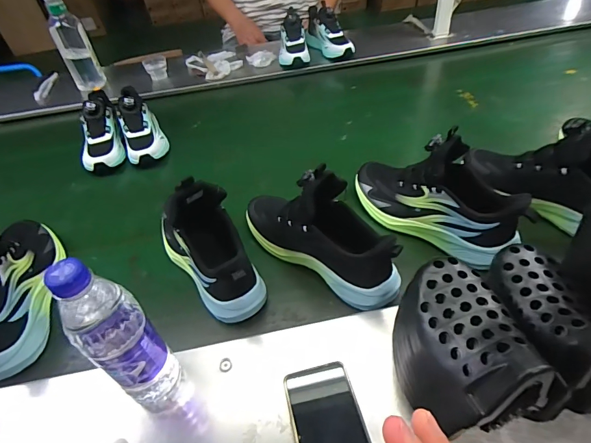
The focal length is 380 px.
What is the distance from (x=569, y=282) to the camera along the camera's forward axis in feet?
1.252

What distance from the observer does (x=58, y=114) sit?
123.4 cm

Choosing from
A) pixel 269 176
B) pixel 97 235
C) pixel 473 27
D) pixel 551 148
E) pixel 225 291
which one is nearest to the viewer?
pixel 225 291

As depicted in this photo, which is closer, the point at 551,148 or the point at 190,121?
the point at 551,148

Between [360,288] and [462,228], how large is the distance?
0.176 metres

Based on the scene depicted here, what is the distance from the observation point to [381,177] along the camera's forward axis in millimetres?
638

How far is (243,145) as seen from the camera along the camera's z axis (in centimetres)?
87.2

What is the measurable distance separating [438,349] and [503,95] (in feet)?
2.553

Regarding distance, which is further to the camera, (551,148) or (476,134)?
(476,134)

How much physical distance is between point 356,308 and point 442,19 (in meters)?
0.958

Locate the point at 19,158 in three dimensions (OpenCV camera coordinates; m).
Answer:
(-0.758, -0.174, 1.038)

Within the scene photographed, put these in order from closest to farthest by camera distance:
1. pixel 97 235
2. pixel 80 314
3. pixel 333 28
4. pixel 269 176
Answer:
pixel 80 314 < pixel 97 235 < pixel 269 176 < pixel 333 28

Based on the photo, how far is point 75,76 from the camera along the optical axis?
104.8 centimetres

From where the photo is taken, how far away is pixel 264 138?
34.98 inches

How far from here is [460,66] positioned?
1047 mm

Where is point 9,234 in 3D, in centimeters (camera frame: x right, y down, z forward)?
(-45.5, 2.1, 60.1)

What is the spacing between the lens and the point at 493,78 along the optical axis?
0.962m

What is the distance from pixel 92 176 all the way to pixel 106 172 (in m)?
0.028

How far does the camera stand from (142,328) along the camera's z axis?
369mm

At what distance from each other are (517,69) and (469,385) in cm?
95.0

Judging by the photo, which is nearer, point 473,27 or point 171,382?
point 171,382

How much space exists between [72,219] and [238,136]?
40.2 cm

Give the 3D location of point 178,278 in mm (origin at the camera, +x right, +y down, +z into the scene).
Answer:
(-183, 90, 591)
